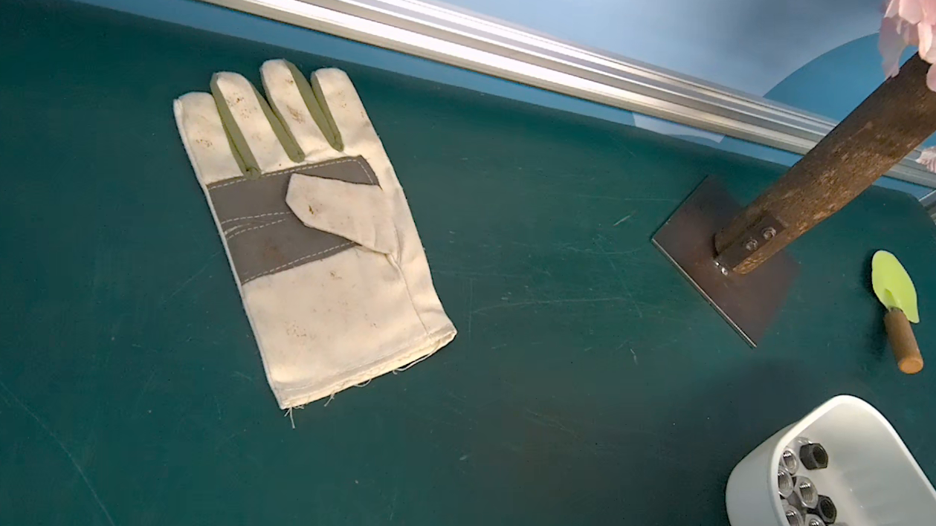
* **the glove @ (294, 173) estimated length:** 8.8 inches.
